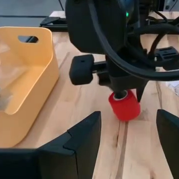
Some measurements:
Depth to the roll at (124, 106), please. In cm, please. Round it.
30 cm.

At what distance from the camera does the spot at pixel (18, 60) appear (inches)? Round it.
19 in.

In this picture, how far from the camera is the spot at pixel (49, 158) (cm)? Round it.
4 cm.

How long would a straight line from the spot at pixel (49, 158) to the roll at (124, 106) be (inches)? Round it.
11 in.

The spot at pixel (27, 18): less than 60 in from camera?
No.

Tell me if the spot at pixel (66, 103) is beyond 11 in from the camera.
Yes.

